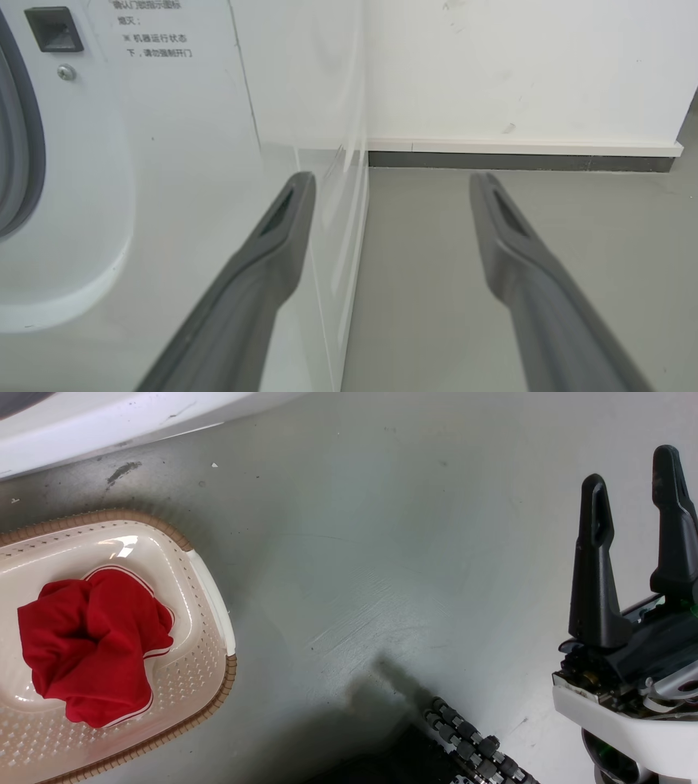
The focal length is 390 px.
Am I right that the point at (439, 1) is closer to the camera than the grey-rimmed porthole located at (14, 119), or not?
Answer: no
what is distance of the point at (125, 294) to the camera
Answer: ~30 cm
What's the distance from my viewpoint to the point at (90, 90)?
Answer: ~22 cm
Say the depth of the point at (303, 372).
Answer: ~35 cm
